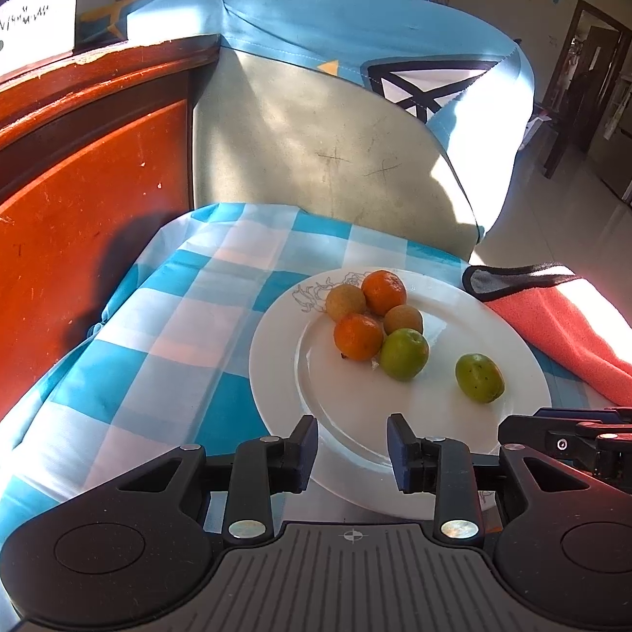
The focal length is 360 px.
Question: Point to an orange-red towel.
Answer: (573, 331)

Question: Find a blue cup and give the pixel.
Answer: This photo doesn't show any blue cup.

Question: Locate the white plate with one point.
Answer: (354, 394)

Question: How far into the scene is the red-brown wooden panel at (62, 219), counting from the camera?
Answer: It's roughly 16.3 cm from the lens.

